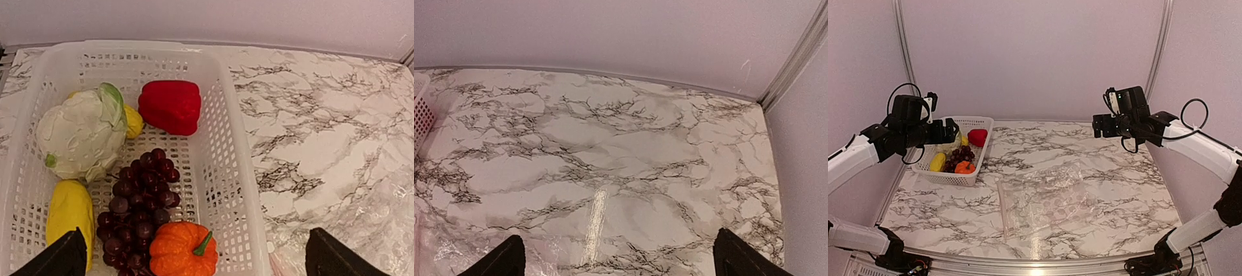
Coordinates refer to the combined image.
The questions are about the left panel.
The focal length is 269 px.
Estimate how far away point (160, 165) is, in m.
0.31
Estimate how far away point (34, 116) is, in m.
0.29
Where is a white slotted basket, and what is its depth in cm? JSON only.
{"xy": [239, 175], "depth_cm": 28.3}
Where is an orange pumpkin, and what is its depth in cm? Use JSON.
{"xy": [182, 254], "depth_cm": 24.6}
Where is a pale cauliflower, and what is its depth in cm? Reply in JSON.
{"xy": [81, 133], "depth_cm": 27.6}
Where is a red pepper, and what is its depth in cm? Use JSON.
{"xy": [170, 106], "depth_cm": 36.3}
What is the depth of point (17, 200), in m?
0.23
